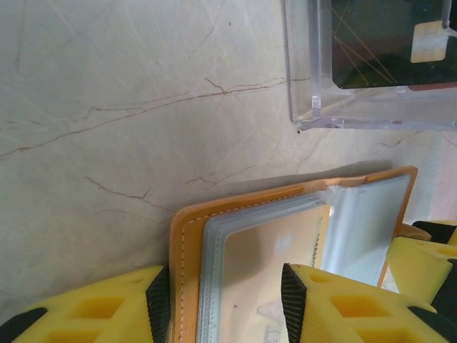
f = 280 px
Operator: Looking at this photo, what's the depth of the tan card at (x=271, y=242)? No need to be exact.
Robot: roughly 0.10 m
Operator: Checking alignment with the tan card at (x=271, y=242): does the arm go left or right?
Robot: right
